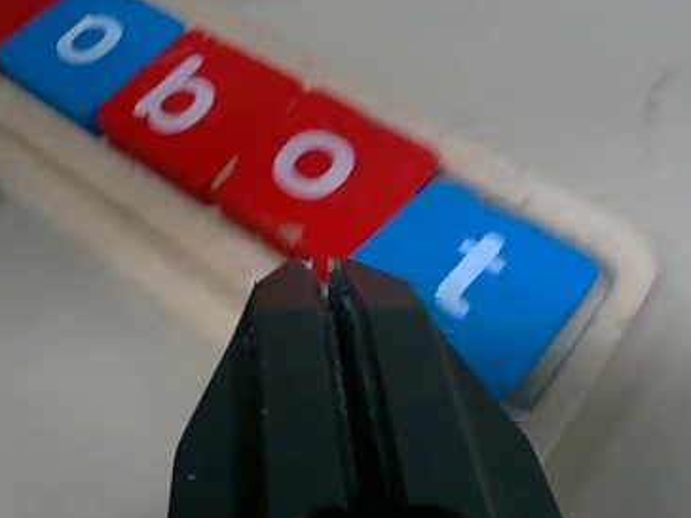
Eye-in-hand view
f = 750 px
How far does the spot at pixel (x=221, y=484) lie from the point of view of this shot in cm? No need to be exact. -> 6
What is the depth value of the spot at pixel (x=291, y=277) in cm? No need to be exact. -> 9
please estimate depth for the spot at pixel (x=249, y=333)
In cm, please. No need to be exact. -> 8
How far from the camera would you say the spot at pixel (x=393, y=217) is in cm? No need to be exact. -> 13
